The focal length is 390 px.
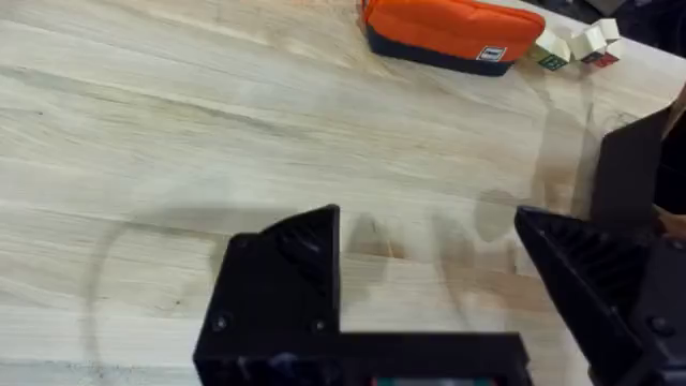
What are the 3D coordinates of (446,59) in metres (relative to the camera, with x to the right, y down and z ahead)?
(0.141, -0.182, 0.517)

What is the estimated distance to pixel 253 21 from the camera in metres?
0.47

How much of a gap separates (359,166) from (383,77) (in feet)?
0.41

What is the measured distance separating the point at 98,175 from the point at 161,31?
6.79 inches

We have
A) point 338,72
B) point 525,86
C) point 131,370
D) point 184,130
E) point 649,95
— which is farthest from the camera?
point 649,95

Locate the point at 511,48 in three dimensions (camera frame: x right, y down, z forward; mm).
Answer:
(223, -192, 507)

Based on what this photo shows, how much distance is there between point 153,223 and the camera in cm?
40.5

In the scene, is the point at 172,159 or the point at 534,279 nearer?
the point at 172,159

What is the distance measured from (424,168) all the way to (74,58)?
0.41 metres

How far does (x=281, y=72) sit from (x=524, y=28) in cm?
30.1

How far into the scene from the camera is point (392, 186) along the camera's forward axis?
0.49 meters

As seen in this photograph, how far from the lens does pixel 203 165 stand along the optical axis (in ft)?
1.40

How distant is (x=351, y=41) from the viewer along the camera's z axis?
19.73 inches

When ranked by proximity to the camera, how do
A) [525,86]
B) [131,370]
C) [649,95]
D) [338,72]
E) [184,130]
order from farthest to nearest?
[649,95] → [525,86] → [338,72] → [184,130] → [131,370]

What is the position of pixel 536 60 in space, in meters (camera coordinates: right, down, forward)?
(0.291, -0.202, 0.579)

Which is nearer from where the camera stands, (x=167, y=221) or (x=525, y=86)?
(x=167, y=221)

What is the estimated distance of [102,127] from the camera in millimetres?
403

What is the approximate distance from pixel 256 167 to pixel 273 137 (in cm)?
4.1

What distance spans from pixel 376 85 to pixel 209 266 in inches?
11.78

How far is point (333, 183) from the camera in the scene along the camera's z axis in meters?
0.47

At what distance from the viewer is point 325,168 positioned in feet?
1.53

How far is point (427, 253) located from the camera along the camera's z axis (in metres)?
0.49
